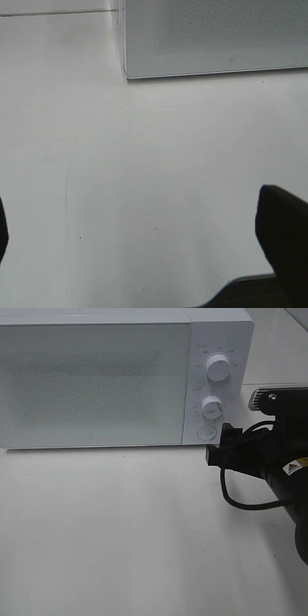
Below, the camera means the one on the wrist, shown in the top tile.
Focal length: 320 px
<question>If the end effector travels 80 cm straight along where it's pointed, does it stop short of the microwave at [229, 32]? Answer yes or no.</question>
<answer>no</answer>
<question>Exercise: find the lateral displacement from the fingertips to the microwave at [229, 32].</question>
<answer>Roughly 15.5 cm right for the microwave at [229, 32].</answer>
